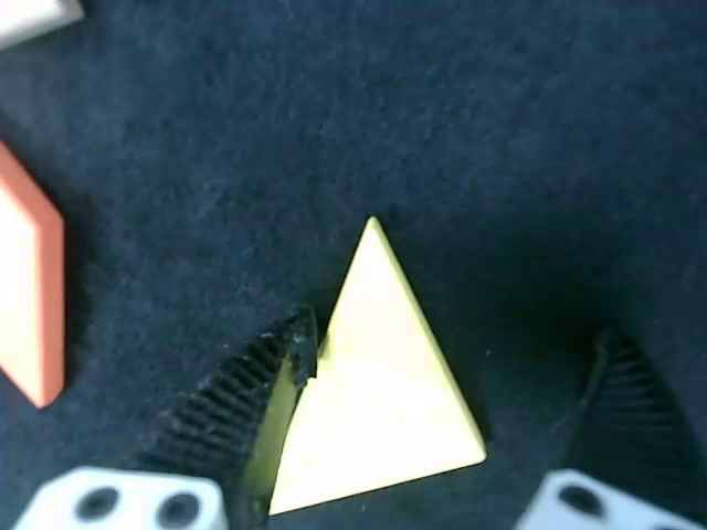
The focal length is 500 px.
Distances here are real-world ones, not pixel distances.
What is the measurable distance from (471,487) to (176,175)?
0.390 feet

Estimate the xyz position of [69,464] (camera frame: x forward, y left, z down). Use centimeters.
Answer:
(14.3, 7.9, 5.9)

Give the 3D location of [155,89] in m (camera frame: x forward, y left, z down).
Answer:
(0.101, 0.039, -0.034)

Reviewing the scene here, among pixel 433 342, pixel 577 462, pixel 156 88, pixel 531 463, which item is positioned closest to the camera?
pixel 577 462

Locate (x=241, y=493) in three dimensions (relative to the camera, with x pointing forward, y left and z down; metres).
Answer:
(0.081, 0.017, 0.038)

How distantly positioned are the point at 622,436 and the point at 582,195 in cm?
5.3

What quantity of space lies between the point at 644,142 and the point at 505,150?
0.101 feet

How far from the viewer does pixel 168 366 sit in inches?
5.03

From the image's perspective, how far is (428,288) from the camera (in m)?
0.120

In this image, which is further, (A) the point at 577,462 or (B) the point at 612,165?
(B) the point at 612,165

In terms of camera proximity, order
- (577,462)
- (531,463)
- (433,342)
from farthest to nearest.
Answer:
(531,463)
(433,342)
(577,462)

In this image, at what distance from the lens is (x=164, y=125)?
10.4 cm

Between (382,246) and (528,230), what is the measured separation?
34 millimetres

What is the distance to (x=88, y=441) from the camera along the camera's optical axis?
138 millimetres

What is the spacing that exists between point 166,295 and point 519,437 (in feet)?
0.336

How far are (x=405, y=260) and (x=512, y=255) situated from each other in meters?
0.025

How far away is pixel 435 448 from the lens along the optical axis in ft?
0.442

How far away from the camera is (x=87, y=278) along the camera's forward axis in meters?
0.118

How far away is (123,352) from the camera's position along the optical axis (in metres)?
0.126

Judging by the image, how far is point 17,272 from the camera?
0.104 m

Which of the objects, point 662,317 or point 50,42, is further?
point 662,317

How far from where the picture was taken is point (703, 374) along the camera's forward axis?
0.133 m
